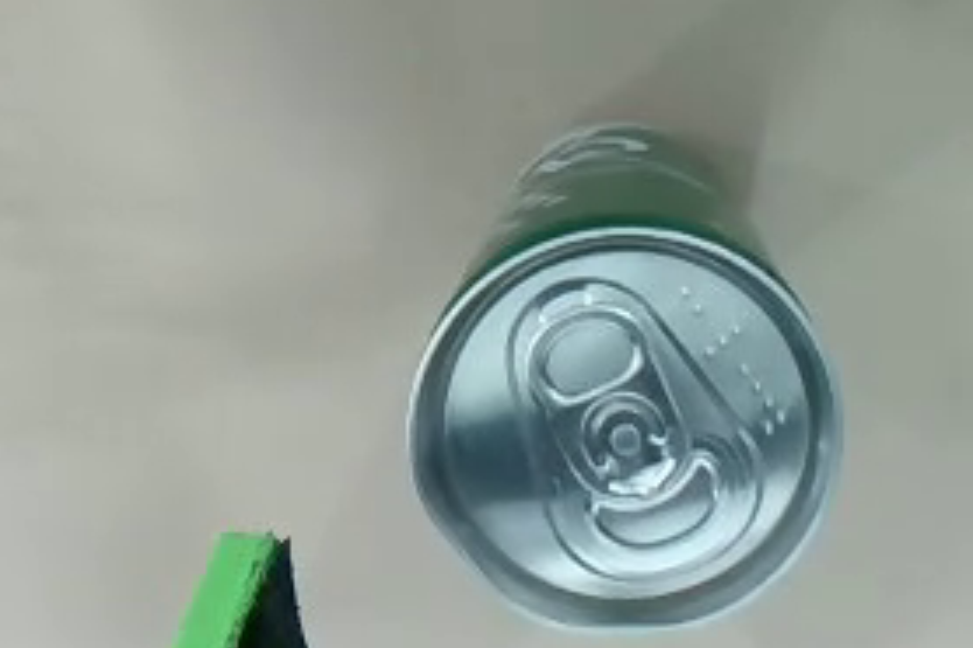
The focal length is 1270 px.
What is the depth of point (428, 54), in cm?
27.3
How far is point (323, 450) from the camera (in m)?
0.290
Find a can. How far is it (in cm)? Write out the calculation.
Position in the image: (628, 411)
Opposite edges: (461, 295), (825, 504)
Apparent span = √((825 − 461)² + (504 − 295)²) = 420 px
True span ≈ 5.1 cm
Depth = focal length × true span ÷ apparent span = 1270 × 5.1 ÷ 420 = 15.4 cm
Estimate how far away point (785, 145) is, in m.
0.276
